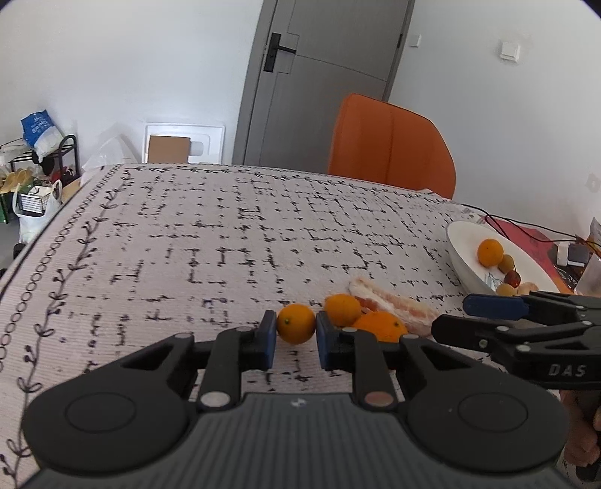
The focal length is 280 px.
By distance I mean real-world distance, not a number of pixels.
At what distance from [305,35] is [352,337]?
1.66 metres

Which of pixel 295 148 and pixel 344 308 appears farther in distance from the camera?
pixel 295 148

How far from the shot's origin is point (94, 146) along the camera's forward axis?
126.2cm

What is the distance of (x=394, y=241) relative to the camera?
318 mm

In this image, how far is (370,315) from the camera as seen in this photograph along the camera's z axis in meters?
0.17

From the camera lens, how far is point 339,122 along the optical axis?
638mm

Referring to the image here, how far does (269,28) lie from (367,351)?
1.63 m

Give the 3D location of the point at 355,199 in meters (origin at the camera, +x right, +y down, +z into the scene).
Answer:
(0.081, -0.073, 0.388)

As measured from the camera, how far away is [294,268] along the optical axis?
0.23 m

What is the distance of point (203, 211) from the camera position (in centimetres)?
28.2

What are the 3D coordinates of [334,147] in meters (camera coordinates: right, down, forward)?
(0.085, -0.247, 0.631)

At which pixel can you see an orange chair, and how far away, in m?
(390, 147), 0.764 m

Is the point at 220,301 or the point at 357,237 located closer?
the point at 220,301

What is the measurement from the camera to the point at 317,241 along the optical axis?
276 mm

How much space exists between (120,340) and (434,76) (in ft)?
5.34

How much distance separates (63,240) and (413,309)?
314 millimetres

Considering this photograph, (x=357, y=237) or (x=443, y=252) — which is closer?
(x=357, y=237)

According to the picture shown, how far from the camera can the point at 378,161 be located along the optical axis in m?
0.74

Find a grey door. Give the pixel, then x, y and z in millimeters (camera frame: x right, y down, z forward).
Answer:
(319, 82), at (125, -971, 1407)
